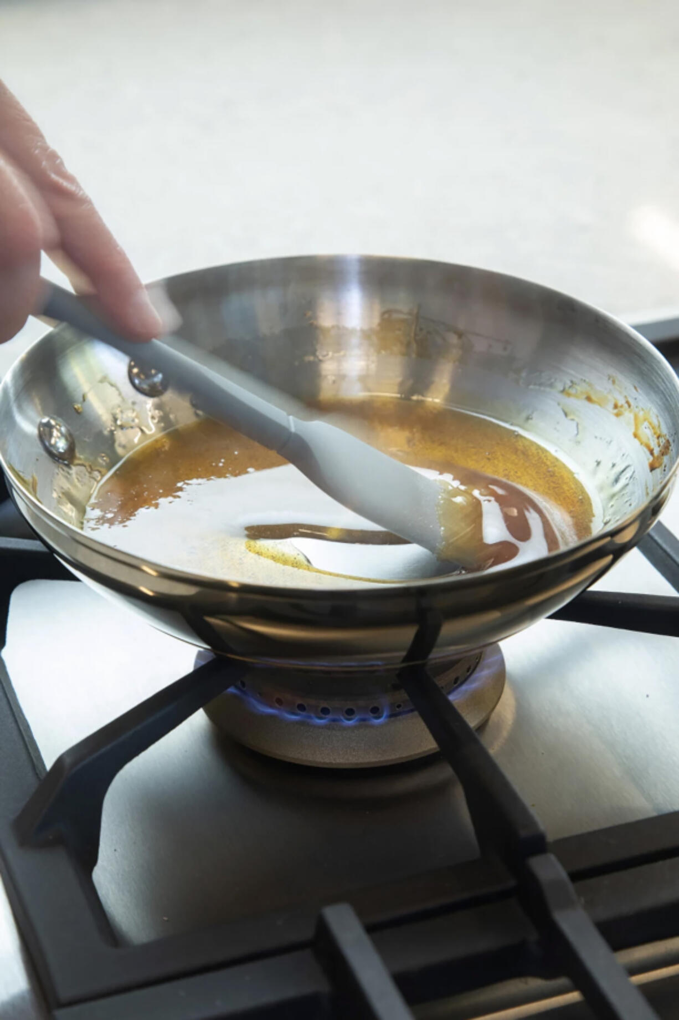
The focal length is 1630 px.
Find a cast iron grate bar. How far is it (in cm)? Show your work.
Position in the image: (105, 760)
Opposite edges: (24, 841), (224, 660)
Span in pixels = √((224 - 24)² + (841 - 660)²) = 270 px
Actual span ≈ 7.9 cm
Depth = focal length × actual span / span in pixels = 1630 × 7.9 / 270 = 47.7 cm
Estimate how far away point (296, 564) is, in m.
0.552
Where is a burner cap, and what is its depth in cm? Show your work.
Position in the image: (349, 712)
Opposite edges: (214, 721), (499, 697)
Span in pixels = √((499 - 214)² + (721 - 697)²) = 286 px
Actual span ≈ 9.1 cm
Depth = focal length × actual span / span in pixels = 1630 × 9.1 / 286 = 51.9 cm
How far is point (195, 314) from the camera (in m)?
0.633
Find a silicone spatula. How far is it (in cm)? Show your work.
Position in the image: (287, 433)
Opposite edges: (45, 286), (470, 553)
Span in pixels = √((470 - 45)² + (553 - 286)²) = 502 px
Actual span ≈ 17.3 cm
Depth = focal length × actual span / span in pixels = 1630 × 17.3 / 502 = 56.2 cm
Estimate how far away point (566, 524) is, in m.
0.589
